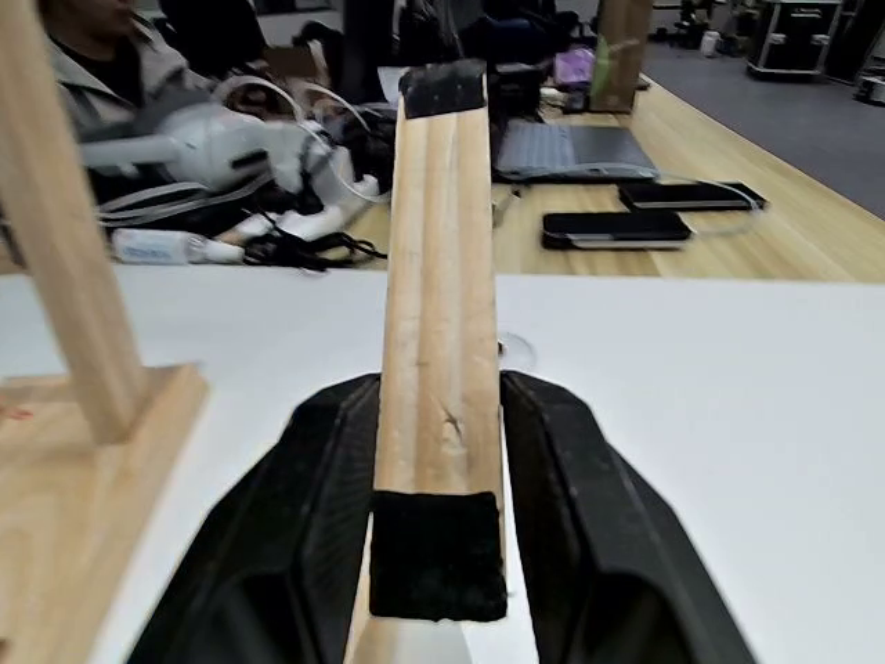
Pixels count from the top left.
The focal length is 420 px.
estimated depth of the wooden leg ... 12 cm
width across the wooden leg ... 3 cm
